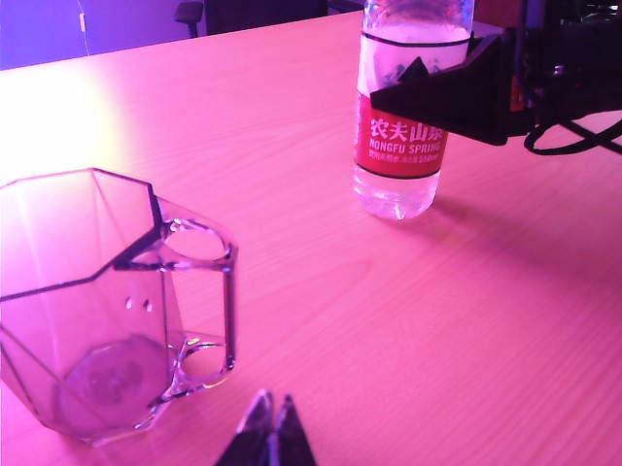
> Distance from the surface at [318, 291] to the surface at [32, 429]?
16.3 cm
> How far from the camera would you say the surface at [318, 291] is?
Depth: 28.1 cm.
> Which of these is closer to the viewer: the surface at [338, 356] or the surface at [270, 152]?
Closer: the surface at [338, 356]
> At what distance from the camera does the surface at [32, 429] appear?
It's roughly 20.6 cm from the lens.
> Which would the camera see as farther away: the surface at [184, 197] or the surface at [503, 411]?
The surface at [184, 197] is the farther one.
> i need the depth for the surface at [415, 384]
I'd estimate 23.0 cm.
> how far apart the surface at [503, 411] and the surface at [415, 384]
4.4 cm or so.
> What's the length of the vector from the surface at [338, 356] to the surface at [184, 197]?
Around 19.7 cm, point to point.
